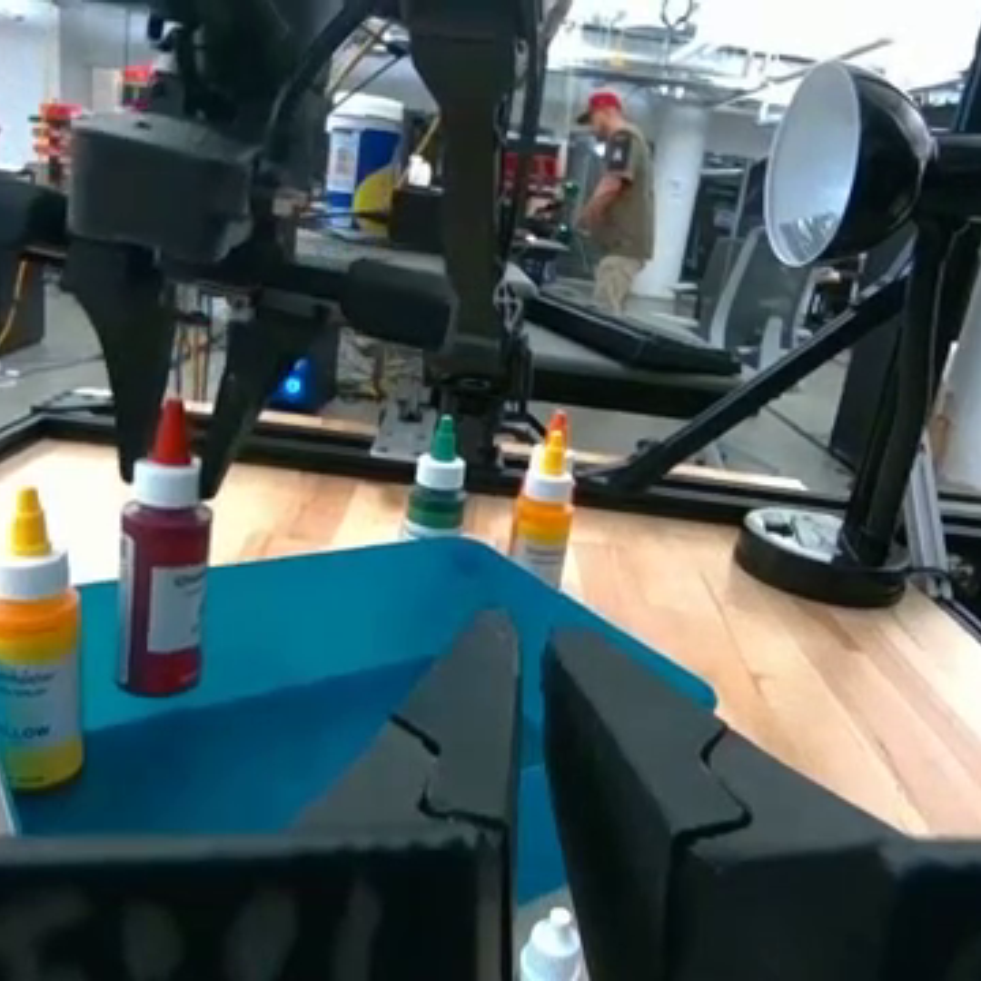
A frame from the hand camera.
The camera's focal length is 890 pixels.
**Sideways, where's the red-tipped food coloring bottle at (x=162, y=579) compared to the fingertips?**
Left: 132 mm.

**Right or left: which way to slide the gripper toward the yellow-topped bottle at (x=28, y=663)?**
Left.

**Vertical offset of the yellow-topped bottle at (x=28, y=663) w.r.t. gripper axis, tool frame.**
Down: 124 mm.

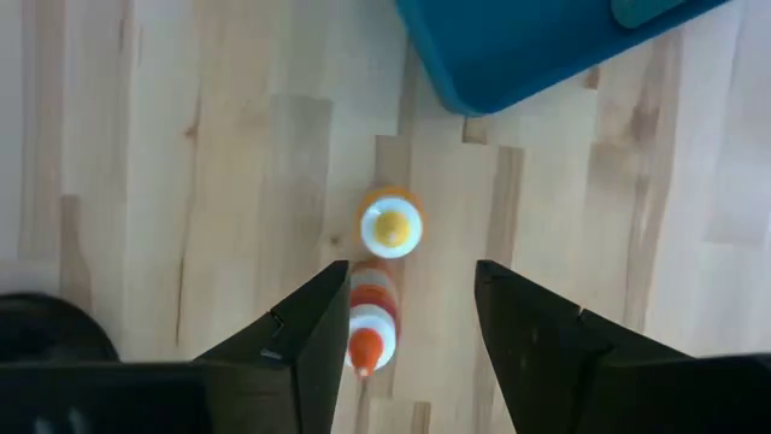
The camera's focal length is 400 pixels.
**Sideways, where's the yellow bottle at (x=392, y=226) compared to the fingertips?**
Left: 7 mm.

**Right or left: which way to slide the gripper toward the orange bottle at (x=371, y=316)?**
Left.

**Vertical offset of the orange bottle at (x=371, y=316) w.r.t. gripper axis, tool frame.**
Down: 48 mm.

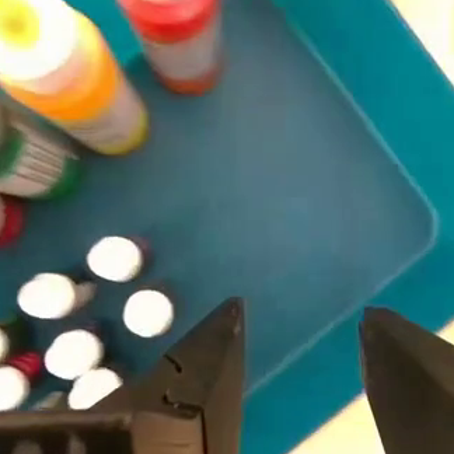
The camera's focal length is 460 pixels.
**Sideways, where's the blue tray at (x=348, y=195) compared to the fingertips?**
Right: 30 mm.

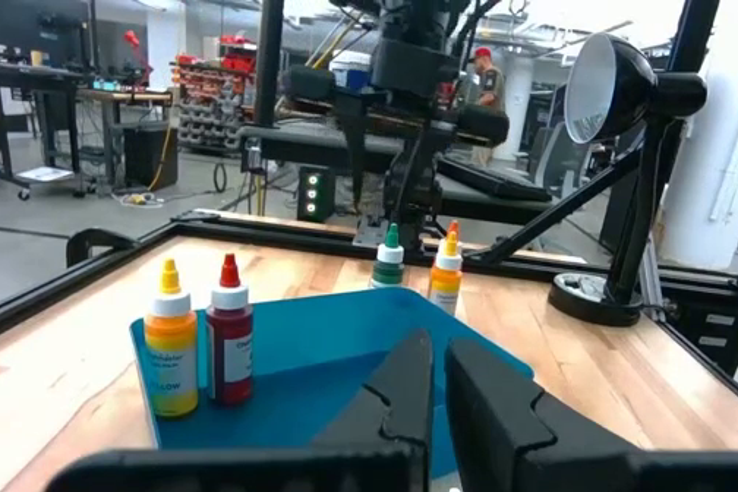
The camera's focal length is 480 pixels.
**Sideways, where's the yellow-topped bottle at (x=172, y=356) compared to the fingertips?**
Left: 180 mm.

